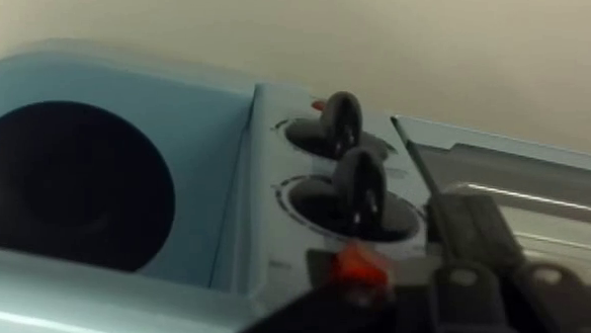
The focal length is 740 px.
The z-distance from the camera to point (184,115) is 0.29 m.
Of point (536,25) and point (251,132), the one nearer the lens is point (251,132).
When point (85,116) and point (58,324) are compared by distance to the camera, the closer is point (58,324).
The z-distance from the camera to point (9,217) is 0.30 m.
Point (403,330) appears at a camera distance of 0.12 m.
The segment joining point (184,115) and point (85,116) has a length of 0.04 m.
The straight-line distance between point (536,25) and point (58,324) is 0.26 m.
